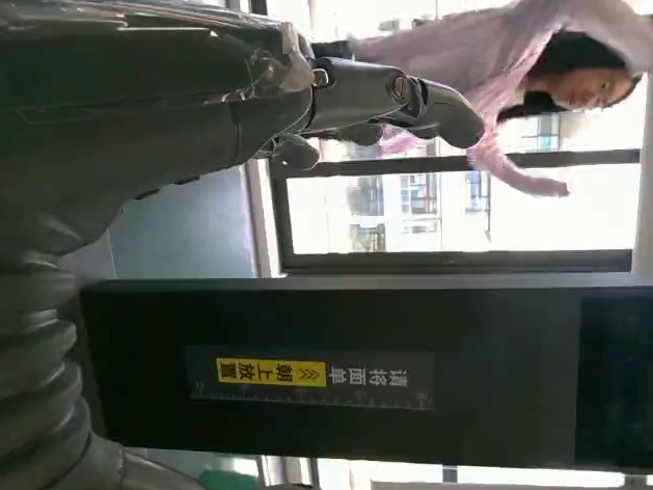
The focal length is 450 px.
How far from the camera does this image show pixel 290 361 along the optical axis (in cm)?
33.5

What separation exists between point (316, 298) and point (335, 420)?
0.303 ft

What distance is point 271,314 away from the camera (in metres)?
0.335

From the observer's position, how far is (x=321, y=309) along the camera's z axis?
0.322 m

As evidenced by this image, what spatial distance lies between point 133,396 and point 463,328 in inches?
10.85

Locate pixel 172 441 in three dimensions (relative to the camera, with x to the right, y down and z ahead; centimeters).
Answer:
(-12.5, 16.2, 37.8)

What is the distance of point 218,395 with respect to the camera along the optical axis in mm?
359

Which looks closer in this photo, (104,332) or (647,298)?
(647,298)

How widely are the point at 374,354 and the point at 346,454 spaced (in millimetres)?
82

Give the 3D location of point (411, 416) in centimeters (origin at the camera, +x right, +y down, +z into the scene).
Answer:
(6.0, 12.1, 30.7)

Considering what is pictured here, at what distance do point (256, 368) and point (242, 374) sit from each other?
1.4cm

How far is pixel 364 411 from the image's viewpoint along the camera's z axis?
319 mm

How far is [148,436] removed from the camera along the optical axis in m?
0.385

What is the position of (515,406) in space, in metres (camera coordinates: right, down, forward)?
(0.125, 0.107, 0.282)

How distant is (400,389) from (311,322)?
0.079 meters

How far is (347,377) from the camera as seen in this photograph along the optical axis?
321 millimetres

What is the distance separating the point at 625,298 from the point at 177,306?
12.51 inches

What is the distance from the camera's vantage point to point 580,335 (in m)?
0.265

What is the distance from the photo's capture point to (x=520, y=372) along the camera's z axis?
279 millimetres

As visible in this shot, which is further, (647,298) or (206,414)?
(206,414)
